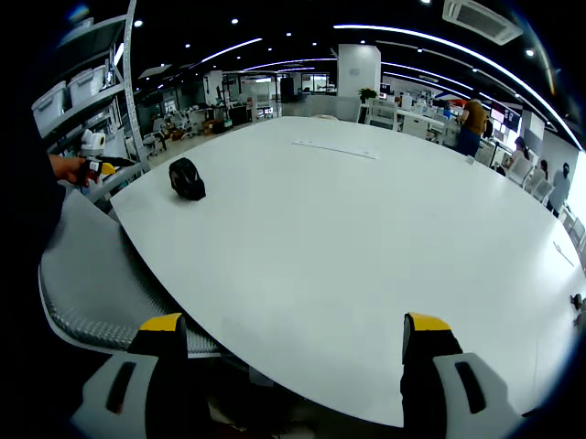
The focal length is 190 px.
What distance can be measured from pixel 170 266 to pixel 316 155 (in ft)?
1.592

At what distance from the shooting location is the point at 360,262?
249mm

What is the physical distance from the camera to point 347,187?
0.402 meters

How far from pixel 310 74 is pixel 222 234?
6.723 m

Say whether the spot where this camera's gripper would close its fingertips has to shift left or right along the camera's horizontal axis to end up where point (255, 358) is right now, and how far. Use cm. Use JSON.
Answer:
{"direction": "left", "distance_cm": 4.6}

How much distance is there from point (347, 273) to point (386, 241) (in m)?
0.091

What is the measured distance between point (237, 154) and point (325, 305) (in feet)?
1.831

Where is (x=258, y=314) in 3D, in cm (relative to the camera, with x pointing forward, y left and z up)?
(19.6, 4.2, -9.8)

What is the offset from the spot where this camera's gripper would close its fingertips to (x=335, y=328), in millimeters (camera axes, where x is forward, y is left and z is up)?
(56, -37, -48)

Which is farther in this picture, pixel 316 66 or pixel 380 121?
pixel 316 66

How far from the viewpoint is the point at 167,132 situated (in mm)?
3885

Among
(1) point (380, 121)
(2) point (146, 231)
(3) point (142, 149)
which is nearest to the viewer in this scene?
(2) point (146, 231)

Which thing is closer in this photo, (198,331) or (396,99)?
(198,331)

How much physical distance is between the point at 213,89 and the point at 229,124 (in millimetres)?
1828

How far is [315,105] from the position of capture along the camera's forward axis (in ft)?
4.160

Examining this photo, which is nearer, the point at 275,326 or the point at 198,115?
the point at 275,326

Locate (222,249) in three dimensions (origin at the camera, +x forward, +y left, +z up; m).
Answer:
(0.272, 0.111, -0.035)

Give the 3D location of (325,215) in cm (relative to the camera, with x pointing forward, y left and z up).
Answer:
(32.8, -4.9, 1.7)

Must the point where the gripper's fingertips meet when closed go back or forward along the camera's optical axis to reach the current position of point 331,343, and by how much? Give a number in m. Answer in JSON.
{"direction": "forward", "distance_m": 0.043}

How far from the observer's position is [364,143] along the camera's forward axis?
67.3 centimetres

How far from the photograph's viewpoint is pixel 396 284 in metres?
0.217

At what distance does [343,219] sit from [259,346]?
0.758 ft

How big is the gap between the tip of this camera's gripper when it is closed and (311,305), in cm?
8.5

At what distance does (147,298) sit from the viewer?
7.97 inches

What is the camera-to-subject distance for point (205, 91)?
434.5cm

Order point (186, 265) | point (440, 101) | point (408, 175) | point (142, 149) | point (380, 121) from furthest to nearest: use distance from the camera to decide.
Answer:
1. point (440, 101)
2. point (380, 121)
3. point (142, 149)
4. point (408, 175)
5. point (186, 265)

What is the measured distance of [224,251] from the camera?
0.268 m
